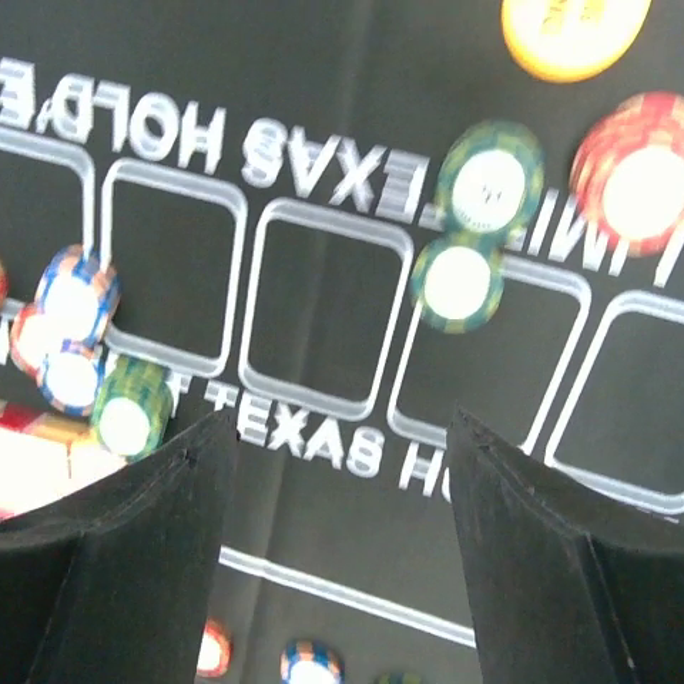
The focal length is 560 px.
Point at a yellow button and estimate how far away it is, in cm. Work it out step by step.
Location: (576, 29)
Edges: (505, 41), (633, 41)
Size in the image = 633 - 505 = 128 px
Physical size: about 4.4 cm
Distance from the camera = focal length * physical size / size in the image = 560 * 4.4 / 128 = 19.2 cm
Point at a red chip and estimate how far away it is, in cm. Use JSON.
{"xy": [640, 171], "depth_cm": 19.7}
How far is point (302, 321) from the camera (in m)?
0.272
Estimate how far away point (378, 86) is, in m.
0.223
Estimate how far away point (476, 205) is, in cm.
22.1
